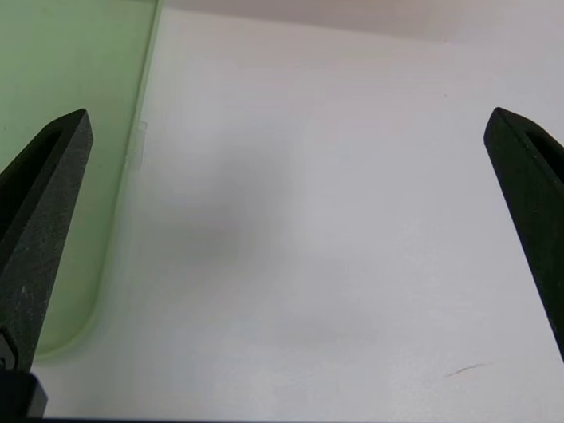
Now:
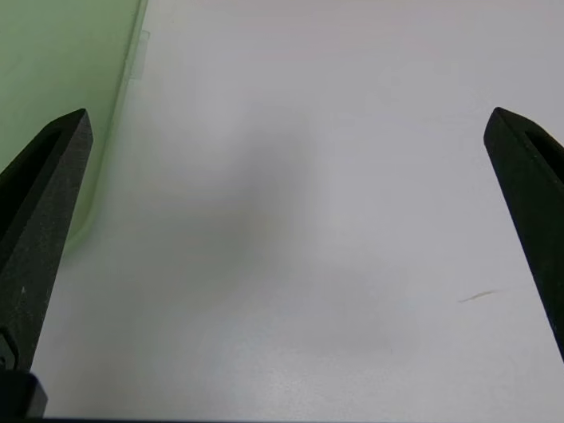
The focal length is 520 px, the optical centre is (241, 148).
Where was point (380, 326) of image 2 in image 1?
[375, 404]
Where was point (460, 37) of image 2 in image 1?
[440, 115]
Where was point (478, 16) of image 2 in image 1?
[455, 93]
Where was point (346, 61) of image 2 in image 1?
[333, 144]
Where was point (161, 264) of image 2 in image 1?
[165, 352]
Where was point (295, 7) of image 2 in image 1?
[283, 93]
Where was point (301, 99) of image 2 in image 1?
[292, 183]
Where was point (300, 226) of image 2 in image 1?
[295, 308]
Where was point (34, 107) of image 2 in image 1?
hidden
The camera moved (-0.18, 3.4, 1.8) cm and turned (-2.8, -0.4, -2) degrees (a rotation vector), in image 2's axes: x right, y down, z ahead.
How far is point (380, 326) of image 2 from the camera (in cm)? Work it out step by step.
Match in image 1: (375, 404)
Lens distortion: small
Corrected for the turn = (375, 404) rotated by (2.8, 0.4, 2) degrees = (367, 378)
Shift in y = 378 - 326 = 52 px
Pixels from centre = 378 - 148 = 230 px
Depth = (focal length * move down - pixels from centre * move ahead) / shift = (520 * 3.4 - 230 * 1.8) / 52 = (1768 - 414) / 52 = 1354 / 52 = 26.0 cm
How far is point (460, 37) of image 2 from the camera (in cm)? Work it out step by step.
Match in image 1: (440, 115)
Lens distortion: small
Corrected for the turn = (440, 115) rotated by (2.8, 0.4, 2) degrees = (446, 96)
Shift in y = 96 - 37 = 59 px
Pixels from centre = 96 - 148 = -52 px
Depth = (focal length * move down - pixels from centre * move ahead) / shift = (520 * 3.4 - (-52) * 1.8) / 59 = (1768 - (-93.6)) / 59 = 1861.6 / 59 = 31.6 cm
